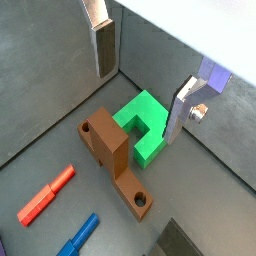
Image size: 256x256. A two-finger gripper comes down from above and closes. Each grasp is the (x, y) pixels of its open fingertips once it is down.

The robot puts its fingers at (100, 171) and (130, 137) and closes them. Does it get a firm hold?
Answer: Yes

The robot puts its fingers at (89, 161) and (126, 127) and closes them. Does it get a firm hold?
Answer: Yes

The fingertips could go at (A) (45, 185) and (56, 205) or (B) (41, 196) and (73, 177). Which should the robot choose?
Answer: A

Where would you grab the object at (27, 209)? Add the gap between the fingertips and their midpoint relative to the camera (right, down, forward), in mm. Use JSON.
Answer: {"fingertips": [[45, 182], [57, 207]], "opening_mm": 46, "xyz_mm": [-132, 88, 279]}

